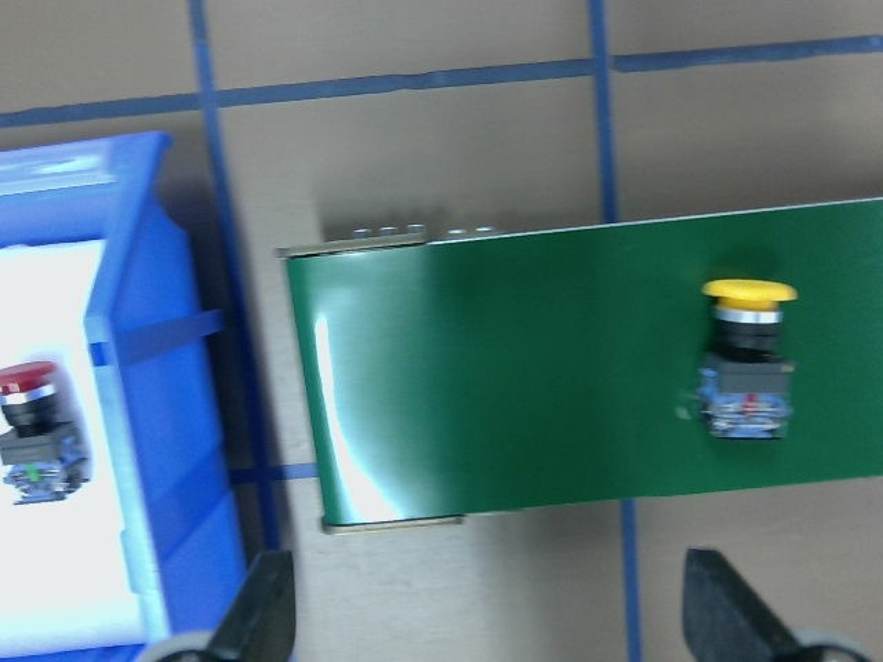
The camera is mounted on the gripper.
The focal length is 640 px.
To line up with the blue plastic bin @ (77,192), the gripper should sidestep left.
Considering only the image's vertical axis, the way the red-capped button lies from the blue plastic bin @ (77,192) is down.
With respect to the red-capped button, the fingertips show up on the right side of the frame.
